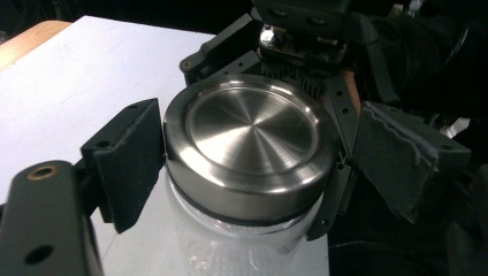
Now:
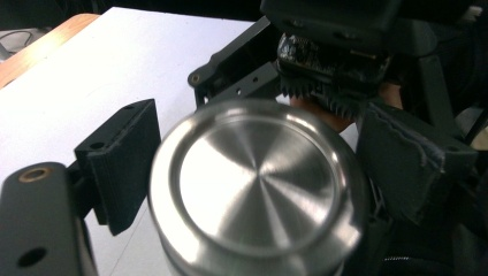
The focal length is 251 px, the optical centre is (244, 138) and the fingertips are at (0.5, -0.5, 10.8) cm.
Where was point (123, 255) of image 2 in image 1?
[108, 254]
